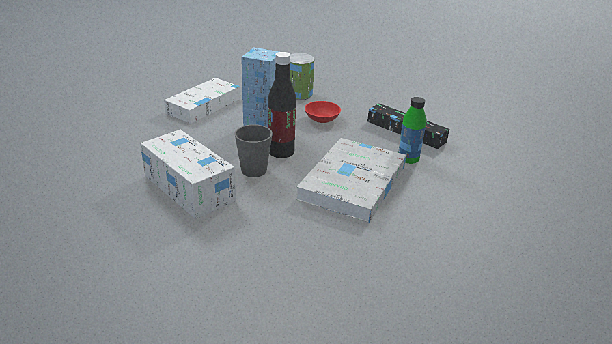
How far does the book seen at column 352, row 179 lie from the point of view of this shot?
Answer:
107 centimetres from the camera.
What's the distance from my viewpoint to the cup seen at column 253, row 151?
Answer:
107 centimetres or so.
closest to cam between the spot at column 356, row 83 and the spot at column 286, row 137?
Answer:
The spot at column 286, row 137.
